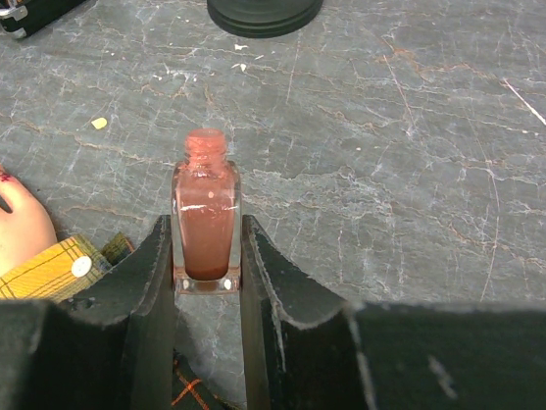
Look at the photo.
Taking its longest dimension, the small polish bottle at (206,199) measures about 48 mm.
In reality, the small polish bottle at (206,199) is 19 mm wide.
